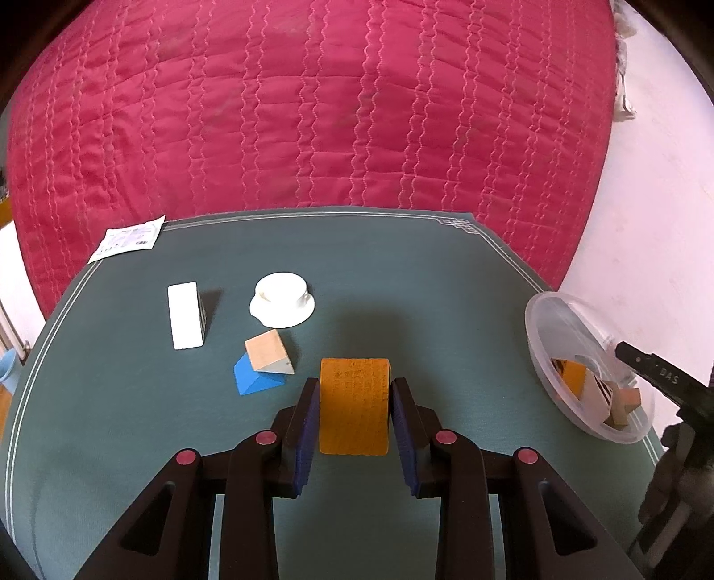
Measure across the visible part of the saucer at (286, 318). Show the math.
Real size ≈ 6.4 cm
Opposite edges: (250, 312), (313, 310)
Apparent size = √((313 - 250)² + (312 - 310)²) = 63 px
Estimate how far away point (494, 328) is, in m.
0.287
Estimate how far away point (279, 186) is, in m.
0.448
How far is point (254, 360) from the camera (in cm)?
19.4
